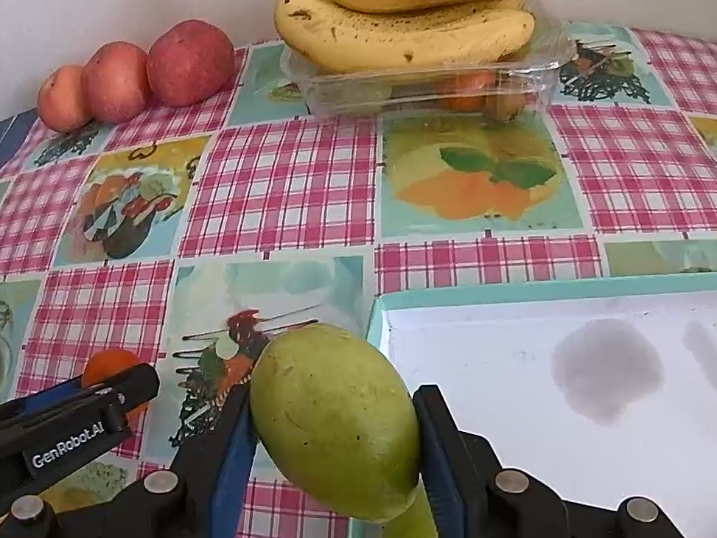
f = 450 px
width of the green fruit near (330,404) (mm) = 36
